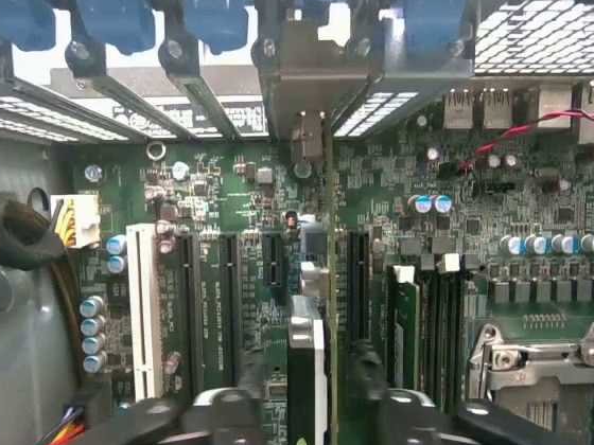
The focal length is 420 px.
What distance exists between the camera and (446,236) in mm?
204

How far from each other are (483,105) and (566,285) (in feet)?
0.318

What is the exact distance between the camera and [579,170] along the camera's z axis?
0.206 meters

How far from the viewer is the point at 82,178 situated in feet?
0.645

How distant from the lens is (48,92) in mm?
105

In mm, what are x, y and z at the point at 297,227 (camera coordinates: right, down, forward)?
(0, 2, 202)

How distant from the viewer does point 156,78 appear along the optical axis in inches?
3.93

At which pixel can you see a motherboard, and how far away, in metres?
[225, 185], 0.200 metres

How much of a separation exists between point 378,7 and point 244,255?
135 mm

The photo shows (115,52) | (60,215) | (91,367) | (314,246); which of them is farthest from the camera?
(91,367)

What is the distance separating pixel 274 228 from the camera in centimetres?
20.2

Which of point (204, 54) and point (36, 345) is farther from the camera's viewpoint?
point (36, 345)

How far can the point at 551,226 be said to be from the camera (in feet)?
0.680

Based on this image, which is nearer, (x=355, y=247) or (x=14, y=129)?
(x=14, y=129)

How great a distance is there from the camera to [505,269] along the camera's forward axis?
20.7cm

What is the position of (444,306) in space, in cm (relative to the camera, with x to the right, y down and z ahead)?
(7.3, 4.1, 20.5)

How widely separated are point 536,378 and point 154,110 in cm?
21.3

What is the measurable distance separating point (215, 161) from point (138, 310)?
0.259 feet

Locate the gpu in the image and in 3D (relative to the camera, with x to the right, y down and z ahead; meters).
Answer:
(309,398), at (0.004, 0.057, 0.133)
